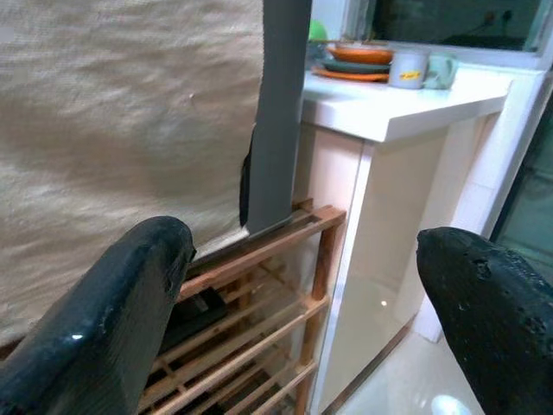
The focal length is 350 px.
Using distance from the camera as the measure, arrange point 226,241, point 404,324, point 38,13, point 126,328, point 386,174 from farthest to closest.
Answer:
point 404,324 → point 386,174 → point 226,241 → point 38,13 → point 126,328

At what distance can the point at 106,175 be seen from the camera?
27.4 centimetres

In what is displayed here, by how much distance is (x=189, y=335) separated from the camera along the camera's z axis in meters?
0.514

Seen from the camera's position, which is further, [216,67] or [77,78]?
[216,67]

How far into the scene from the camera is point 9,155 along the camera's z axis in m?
0.227

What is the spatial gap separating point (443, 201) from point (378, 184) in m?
0.397

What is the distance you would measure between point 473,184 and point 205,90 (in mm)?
859

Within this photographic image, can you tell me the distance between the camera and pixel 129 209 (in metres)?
0.297

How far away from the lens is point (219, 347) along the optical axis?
0.521 meters

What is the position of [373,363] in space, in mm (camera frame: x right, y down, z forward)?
(273, 456, 980)

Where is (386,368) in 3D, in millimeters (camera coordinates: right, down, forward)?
(319, 486, 1010)

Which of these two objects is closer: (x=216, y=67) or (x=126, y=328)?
(x=126, y=328)

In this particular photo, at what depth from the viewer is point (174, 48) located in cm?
26.8

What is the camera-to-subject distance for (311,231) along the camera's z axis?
1.709ft

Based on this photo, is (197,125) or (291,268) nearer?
(197,125)

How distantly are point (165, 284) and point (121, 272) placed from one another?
1.9 cm

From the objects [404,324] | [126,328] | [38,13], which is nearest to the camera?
[126,328]

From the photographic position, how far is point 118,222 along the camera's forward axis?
0.294 meters

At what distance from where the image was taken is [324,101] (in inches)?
21.21

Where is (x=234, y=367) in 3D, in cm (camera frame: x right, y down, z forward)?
(-6.0, 23.8, 49.9)

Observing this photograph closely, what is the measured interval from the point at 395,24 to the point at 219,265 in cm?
94.7

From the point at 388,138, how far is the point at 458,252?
1.402ft

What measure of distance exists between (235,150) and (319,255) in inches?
12.64
